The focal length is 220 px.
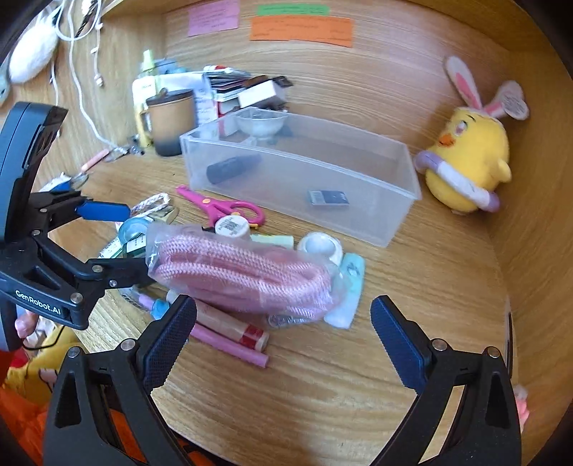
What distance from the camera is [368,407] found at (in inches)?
4.35

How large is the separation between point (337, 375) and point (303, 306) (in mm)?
65

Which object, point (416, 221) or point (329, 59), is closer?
point (416, 221)

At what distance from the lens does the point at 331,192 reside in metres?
0.201

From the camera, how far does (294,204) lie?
23.0 cm

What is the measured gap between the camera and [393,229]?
198mm

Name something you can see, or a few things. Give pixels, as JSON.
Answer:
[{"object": "bagged pink rope", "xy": [243, 272]}, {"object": "clear plastic bin", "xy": [376, 214]}]

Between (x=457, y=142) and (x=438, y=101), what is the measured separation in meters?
0.139

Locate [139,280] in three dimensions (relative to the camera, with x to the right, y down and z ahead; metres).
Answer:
(-0.092, 0.027, 0.119)

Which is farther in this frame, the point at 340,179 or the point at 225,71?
the point at 225,71

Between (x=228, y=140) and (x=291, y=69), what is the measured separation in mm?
222

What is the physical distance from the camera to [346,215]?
21.2 centimetres

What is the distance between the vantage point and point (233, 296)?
120 mm

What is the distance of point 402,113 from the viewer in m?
0.330

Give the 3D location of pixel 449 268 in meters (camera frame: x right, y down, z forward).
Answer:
(0.196, 0.036, 0.203)

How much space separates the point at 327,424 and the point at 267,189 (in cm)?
21.8

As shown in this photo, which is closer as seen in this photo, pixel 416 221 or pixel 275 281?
pixel 275 281

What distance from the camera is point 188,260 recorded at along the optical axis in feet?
0.360
